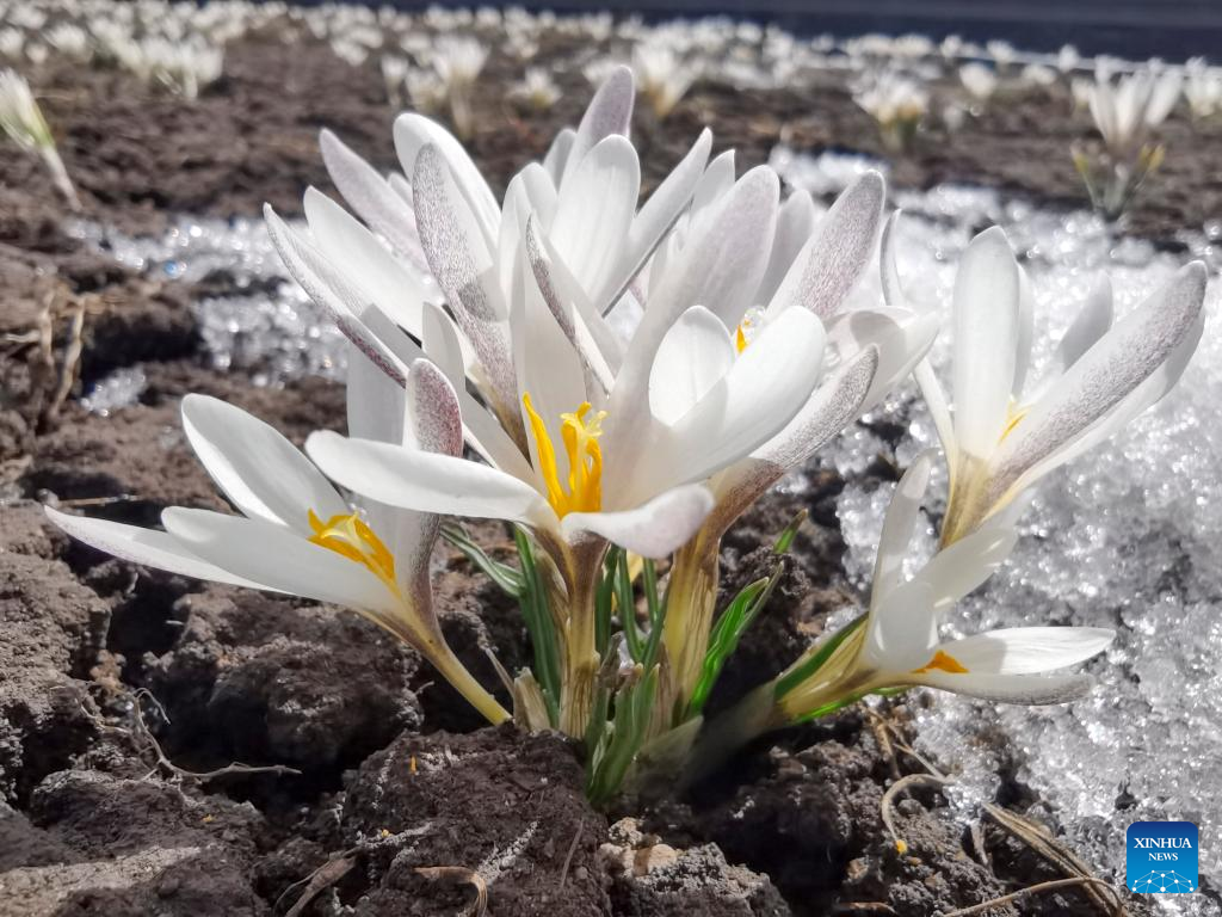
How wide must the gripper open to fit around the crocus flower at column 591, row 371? 0.056 meters wide.
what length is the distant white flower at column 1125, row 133 About 0.051 meters.
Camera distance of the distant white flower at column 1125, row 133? Approximately 0.446 meters.
